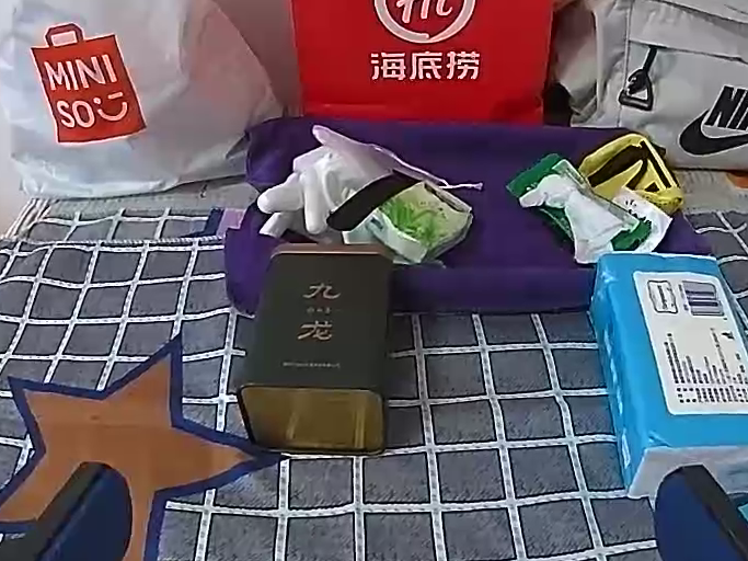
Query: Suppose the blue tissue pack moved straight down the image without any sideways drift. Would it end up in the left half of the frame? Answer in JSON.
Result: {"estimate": "no"}
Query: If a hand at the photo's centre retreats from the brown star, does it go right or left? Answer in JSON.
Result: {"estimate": "right"}
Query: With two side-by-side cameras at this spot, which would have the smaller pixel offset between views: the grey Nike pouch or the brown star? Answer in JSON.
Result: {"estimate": "the grey Nike pouch"}
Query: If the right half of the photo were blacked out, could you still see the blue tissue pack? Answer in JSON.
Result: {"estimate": "no"}
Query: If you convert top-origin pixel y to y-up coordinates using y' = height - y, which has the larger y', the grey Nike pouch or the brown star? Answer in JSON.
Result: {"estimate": "the grey Nike pouch"}
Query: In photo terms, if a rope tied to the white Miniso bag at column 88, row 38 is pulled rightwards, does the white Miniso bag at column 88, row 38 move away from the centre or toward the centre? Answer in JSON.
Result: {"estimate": "toward the centre"}
